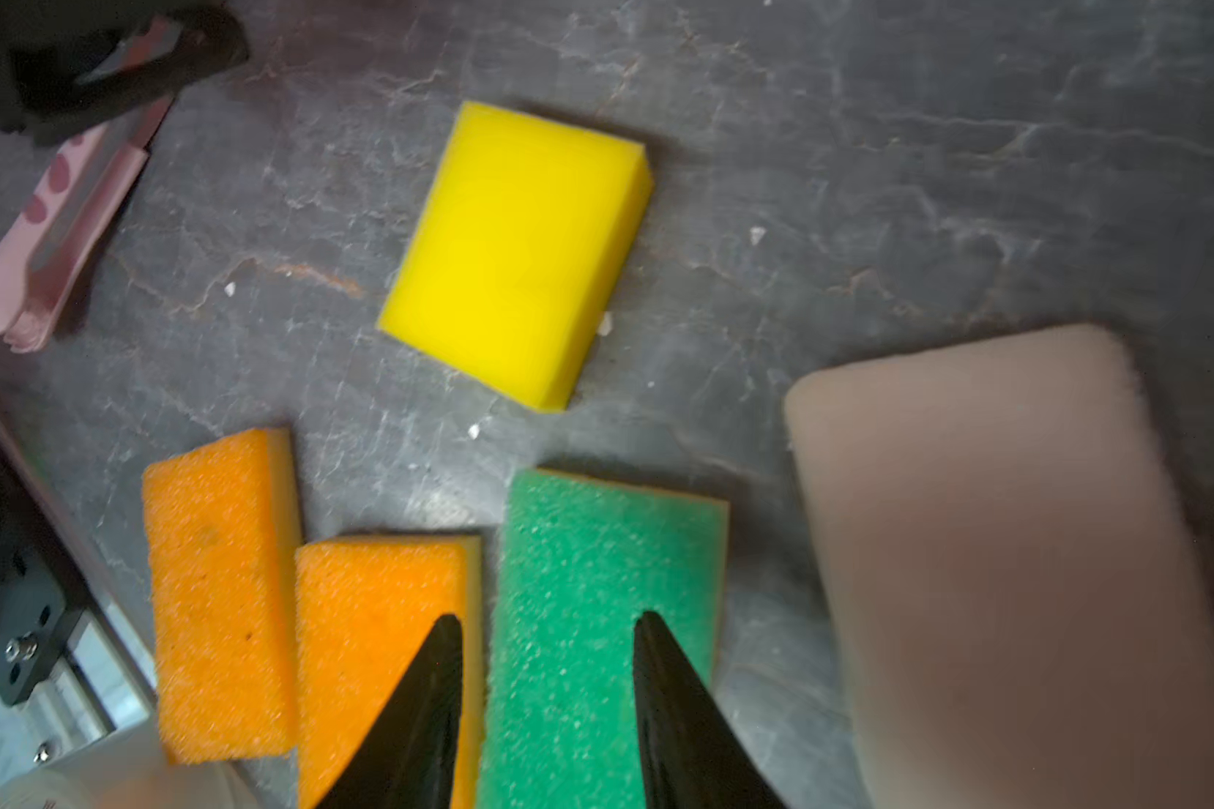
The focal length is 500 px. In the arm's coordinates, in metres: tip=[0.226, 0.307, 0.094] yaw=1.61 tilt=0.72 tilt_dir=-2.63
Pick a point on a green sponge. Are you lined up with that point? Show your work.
Green sponge: pixel (609, 550)
Going straight down, the gripper lands at: (608, 570)
Offset right in the picture: about 0.000 m
Offset up in the picture: about 0.006 m
Picture right, in the arm's axes = (cos(yaw), sin(yaw)) = (cos(1.61), sin(1.61)) = (-0.039, 0.999)
Picture up, in the arm's axes = (-sin(yaw), cos(yaw)) = (-0.999, -0.039)
Move = offset right * picture right + offset up * picture up = 0.000 * (-0.039, 0.999) + 0.006 * (-0.999, -0.039) = (-0.006, 0.000) m
New position = tip + move = (0.226, 0.307) + (-0.006, 0.000) = (0.220, 0.307) m
Length of the move = sqrt((-0.006)^2 + 0.000^2) = 0.006 m
Lined up (within 0.02 m)? 0.006 < 0.02, so yes
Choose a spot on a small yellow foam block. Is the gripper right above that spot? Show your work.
Small yellow foam block: pixel (536, 206)
Going straight down, the gripper lands at: (608, 570)
Offset right in the picture: about -0.018 m
Offset up in the picture: about 0.109 m
Picture right, in the arm's axes = (cos(yaw), sin(yaw)) = (cos(1.61), sin(1.61)) = (-0.039, 0.999)
Picture up, in the arm's axes = (-sin(yaw), cos(yaw)) = (-0.999, -0.039)
Move = offset right * picture right + offset up * picture up = -0.018 * (-0.039, 0.999) + 0.109 * (-0.999, -0.039) = (-0.108, -0.022) m
New position = tip + move = (0.226, 0.307) + (-0.108, -0.022) = (0.118, 0.285) m
Length of the move = sqrt((-0.108)^2 + (-0.022)^2) = 0.110 m
Lined up (within 0.02 m)? 0.110 >= 0.02, so no
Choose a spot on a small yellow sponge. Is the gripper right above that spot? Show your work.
Small yellow sponge: pixel (219, 496)
Going straight down, the gripper lands at: (608, 570)
Offset right in the picture: about -0.166 m
Offset up in the picture: about 0.018 m
Picture right, in the arm's axes = (cos(yaw), sin(yaw)) = (cos(1.61), sin(1.61)) = (-0.039, 0.999)
Picture up, in the arm's axes = (-sin(yaw), cos(yaw)) = (-0.999, -0.039)
Move = offset right * picture right + offset up * picture up = -0.166 * (-0.039, 0.999) + 0.018 * (-0.999, -0.039) = (-0.012, -0.167) m
New position = tip + move = (0.226, 0.307) + (-0.012, -0.167) = (0.214, 0.140) m
Length of the move = sqrt((-0.012)^2 + (-0.167)^2) = 0.167 m
Lined up (within 0.02 m)? 0.167 >= 0.02, so no
